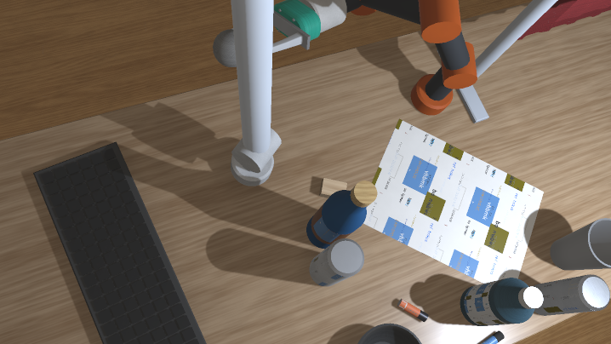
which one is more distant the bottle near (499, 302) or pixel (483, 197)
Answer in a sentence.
Measured from the camera, the farther of the bottle near (499, 302) and pixel (483, 197) is pixel (483, 197).

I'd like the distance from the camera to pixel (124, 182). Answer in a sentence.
The estimated depth of pixel (124, 182) from the camera is 823 mm.

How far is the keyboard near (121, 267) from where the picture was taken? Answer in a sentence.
The distance between the lens and the keyboard near (121, 267) is 783 mm.

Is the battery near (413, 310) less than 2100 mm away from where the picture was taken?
Yes.

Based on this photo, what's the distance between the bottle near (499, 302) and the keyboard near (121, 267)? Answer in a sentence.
A straight line from the bottle near (499, 302) to the keyboard near (121, 267) would be 557 mm long.

